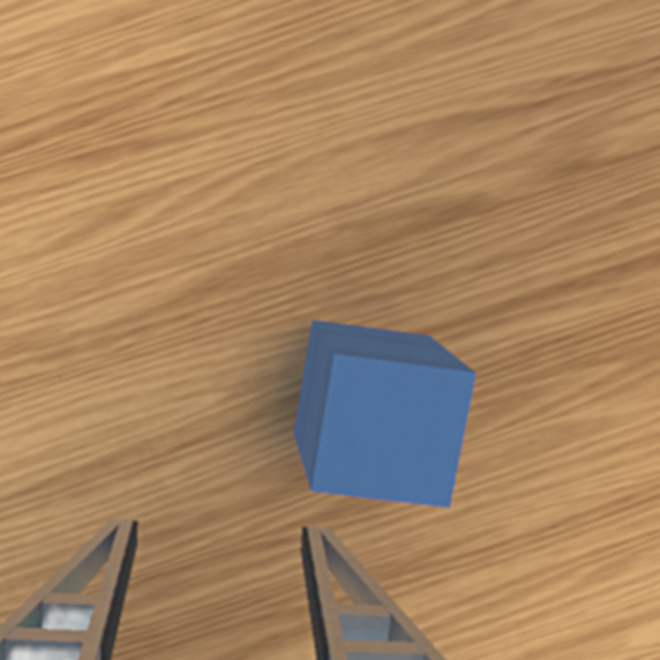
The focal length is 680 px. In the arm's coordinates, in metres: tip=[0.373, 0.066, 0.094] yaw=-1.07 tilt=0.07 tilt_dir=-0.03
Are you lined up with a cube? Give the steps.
Cube: pixel (382, 413)
Spot straight below the gripper: (213, 325)
Gap right in the image ≈ 0.047 m
Gap up in the image ≈ -0.014 m
Image right, in the arm's axes = (cos(yaw), sin(yaw)) = (cos(-1.07), sin(-1.07)) = (0.480, -0.877)
Image up, in the arm's axes = (-sin(yaw), cos(yaw)) = (0.877, 0.480)
Move = gap right × image right + gap up × image up = 0.047 × (0.480, -0.877) + (-0.014) × (0.877, 0.480) = (0.010, -0.048) m
Target = tip + move = (0.373, 0.066) + (0.010, -0.048) = (0.383, 0.018) m
Distance to move = √(0.010² + (-0.048)²) = 0.049 m
Lined up (within 0.02 m)? 0.049 ≥ 0.02, so no
